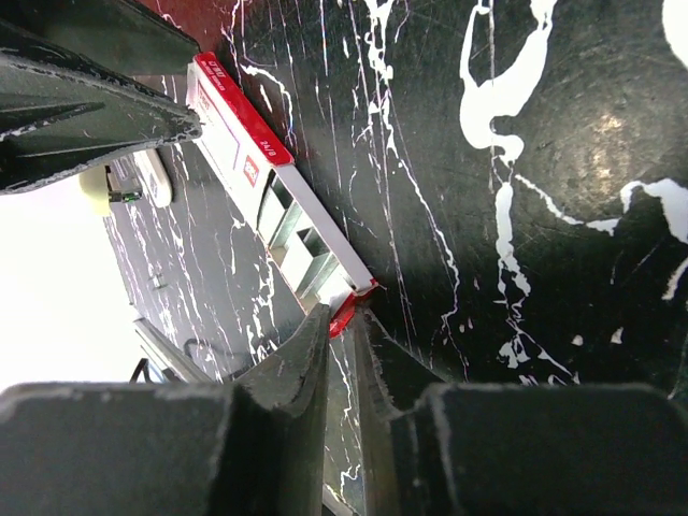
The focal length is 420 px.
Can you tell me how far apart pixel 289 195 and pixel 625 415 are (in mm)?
138

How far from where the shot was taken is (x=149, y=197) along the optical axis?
35.3 centimetres

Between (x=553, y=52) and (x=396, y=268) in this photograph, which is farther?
(x=396, y=268)

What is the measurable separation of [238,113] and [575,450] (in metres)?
0.162

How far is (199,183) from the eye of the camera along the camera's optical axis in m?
0.248

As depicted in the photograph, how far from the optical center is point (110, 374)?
70.0 centimetres

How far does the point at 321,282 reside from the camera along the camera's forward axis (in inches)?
6.12

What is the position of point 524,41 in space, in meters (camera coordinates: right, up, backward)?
(0.034, 0.043, -0.081)

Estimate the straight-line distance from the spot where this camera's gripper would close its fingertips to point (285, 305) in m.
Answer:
0.062

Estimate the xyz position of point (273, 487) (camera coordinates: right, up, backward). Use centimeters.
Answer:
(-1.0, -3.0, -5.6)

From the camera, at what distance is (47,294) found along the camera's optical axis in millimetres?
630

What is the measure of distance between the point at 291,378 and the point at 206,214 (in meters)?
0.193

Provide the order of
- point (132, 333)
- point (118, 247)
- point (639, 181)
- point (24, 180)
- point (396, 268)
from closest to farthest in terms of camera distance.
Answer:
point (639, 181) < point (396, 268) < point (24, 180) < point (118, 247) < point (132, 333)

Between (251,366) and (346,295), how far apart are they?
158 millimetres

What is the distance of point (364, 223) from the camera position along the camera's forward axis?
13.6cm

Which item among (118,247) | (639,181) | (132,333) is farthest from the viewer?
(132,333)

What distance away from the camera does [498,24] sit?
3.29 inches

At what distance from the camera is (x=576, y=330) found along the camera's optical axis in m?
0.090

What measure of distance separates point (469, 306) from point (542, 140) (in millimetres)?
47

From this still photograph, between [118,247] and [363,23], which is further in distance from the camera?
[118,247]

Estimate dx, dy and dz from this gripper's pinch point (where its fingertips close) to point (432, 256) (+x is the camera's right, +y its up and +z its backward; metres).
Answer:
(0.025, 0.021, 0.032)

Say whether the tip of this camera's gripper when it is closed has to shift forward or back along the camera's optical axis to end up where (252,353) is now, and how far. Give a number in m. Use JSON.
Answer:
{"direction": "forward", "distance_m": 0.117}

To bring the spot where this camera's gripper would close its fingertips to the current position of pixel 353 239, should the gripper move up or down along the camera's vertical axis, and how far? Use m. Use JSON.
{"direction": "up", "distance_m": 0.027}

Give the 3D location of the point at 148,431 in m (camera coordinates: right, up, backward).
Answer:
(-0.015, -0.013, -0.032)

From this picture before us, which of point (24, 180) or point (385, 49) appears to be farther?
point (24, 180)

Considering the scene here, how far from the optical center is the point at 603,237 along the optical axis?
8.0cm

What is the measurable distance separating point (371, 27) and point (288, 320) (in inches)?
5.40
